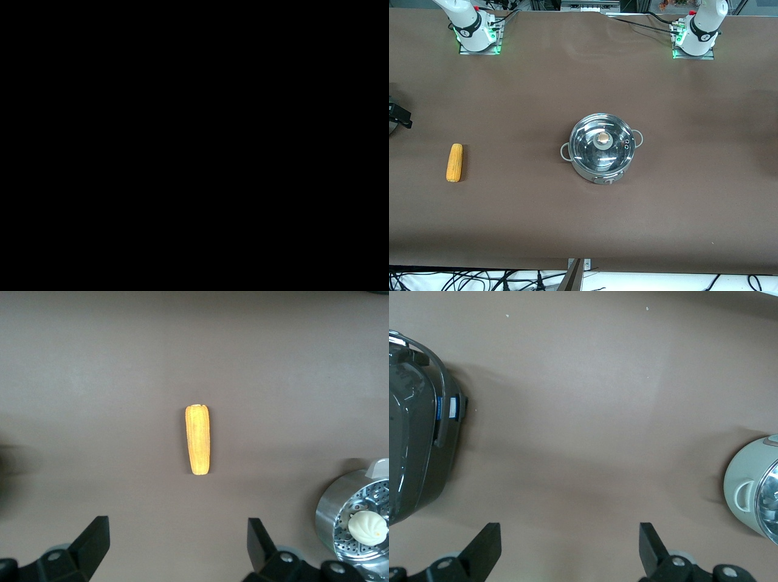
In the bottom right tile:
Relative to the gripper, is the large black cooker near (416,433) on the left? Yes
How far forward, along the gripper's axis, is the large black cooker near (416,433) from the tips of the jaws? Moving straight along its axis, the tool tip reaches the level of the large black cooker near (416,433) after 27.9 centimetres.
